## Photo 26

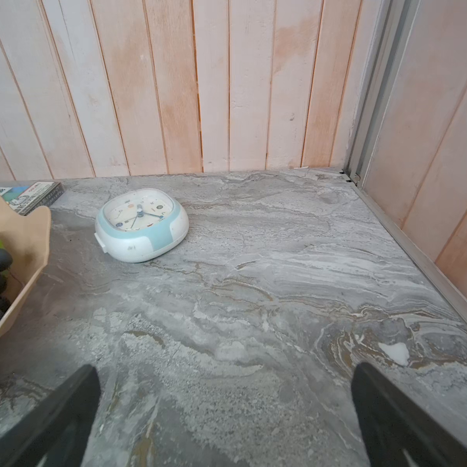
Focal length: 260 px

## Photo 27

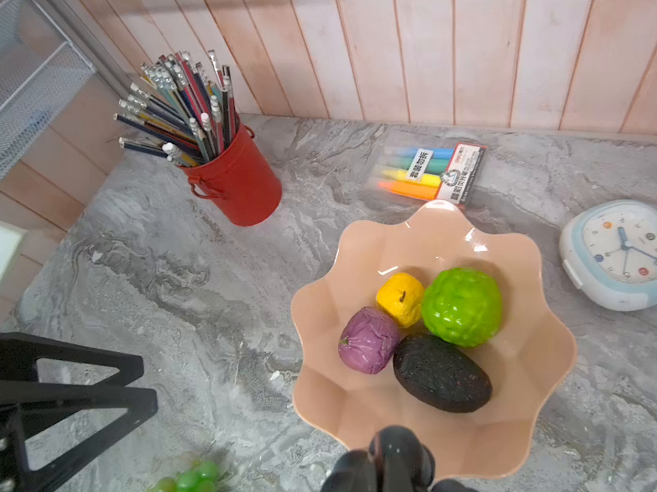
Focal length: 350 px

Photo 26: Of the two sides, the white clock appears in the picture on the left.
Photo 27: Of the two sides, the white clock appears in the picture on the right.
